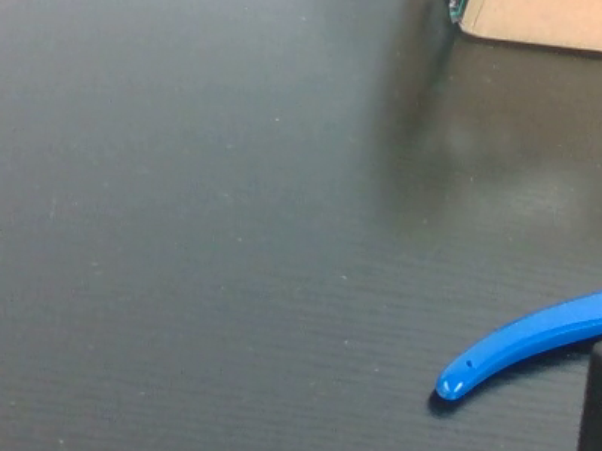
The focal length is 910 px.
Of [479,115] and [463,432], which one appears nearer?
[463,432]

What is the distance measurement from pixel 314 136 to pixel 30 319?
13.7cm

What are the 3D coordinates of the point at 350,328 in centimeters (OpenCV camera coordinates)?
(1.5, 3.2, 28.2)

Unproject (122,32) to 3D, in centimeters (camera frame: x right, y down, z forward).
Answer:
(-7.4, -8.1, 38.5)

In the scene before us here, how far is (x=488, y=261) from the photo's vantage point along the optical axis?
0.317 m

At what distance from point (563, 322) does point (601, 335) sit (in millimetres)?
25

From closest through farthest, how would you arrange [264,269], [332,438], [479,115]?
[332,438], [264,269], [479,115]

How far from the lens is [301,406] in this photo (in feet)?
0.841

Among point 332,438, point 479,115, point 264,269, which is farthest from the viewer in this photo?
point 479,115

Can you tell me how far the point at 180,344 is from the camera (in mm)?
265

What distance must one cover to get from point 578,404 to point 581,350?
23mm

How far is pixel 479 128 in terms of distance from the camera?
37.9cm

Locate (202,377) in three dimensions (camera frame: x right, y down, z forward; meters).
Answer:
(-0.028, 0.043, 0.258)

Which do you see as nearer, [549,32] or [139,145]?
[139,145]

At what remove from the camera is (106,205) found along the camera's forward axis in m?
0.304

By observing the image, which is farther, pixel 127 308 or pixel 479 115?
pixel 479 115

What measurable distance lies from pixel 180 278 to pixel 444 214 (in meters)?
0.103

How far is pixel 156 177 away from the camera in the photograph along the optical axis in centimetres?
32.0

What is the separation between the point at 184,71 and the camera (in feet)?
1.219

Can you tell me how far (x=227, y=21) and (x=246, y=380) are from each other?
201mm

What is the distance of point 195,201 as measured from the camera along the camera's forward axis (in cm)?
31.4

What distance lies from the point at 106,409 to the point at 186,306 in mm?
43

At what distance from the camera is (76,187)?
12.11 inches
